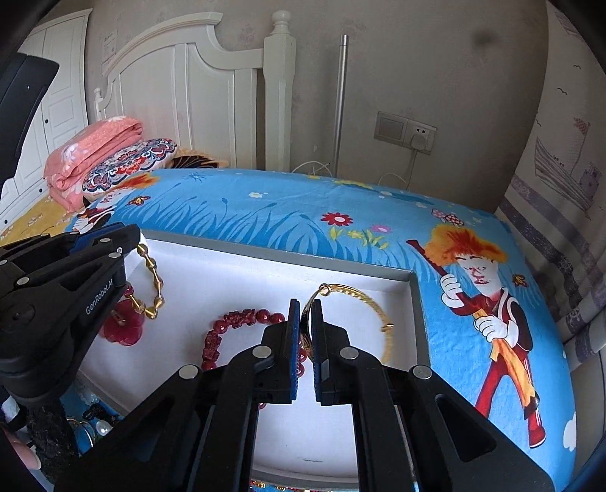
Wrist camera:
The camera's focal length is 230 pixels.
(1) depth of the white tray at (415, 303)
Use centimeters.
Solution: 17.3 cm
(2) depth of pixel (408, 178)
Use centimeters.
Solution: 63.3 cm
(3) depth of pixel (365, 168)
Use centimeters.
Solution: 66.9 cm
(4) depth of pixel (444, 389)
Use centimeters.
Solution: 5.4 cm
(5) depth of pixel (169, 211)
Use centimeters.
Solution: 30.0 cm
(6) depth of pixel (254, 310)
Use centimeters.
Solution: 17.6 cm
